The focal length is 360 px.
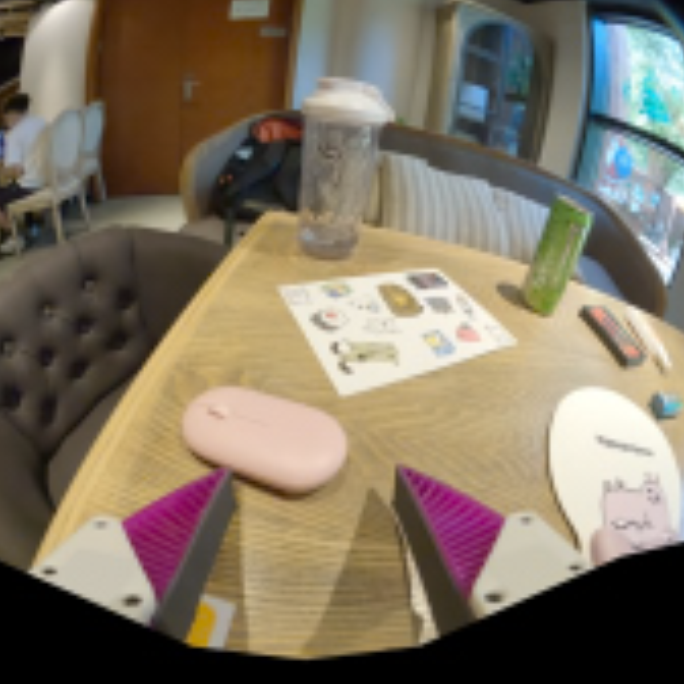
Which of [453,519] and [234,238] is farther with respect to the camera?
[234,238]

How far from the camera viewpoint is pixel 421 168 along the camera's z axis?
1.168 meters

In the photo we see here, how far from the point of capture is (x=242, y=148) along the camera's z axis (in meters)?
1.157

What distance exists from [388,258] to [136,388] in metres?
0.337

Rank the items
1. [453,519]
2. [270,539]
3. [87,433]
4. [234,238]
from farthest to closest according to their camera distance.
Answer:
[234,238] → [87,433] → [270,539] → [453,519]

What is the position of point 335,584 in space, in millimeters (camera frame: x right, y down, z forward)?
(0, 129, 158)

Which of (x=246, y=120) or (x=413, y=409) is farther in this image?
(x=246, y=120)

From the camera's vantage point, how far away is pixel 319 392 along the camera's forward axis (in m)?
0.263

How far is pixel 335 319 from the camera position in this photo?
0.333m

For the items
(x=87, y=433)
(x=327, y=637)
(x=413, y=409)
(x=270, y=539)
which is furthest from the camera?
(x=87, y=433)

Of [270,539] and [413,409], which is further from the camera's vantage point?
[413,409]

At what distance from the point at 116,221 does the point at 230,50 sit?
1684mm

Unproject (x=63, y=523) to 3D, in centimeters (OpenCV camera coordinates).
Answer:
(-16.5, 11.3, 14.2)

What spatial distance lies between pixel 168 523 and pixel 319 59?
2991mm

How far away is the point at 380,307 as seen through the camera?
36.1 cm

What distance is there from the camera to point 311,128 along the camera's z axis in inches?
12.75

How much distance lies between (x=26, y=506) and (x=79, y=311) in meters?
0.335

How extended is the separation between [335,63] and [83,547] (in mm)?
2977

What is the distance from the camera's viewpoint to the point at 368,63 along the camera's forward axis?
82.12 inches

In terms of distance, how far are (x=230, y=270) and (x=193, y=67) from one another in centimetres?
293.9

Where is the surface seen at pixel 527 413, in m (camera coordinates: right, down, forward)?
(0.162, 0.061, 0.275)

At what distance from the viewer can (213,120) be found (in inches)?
93.83

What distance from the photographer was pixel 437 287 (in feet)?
1.348
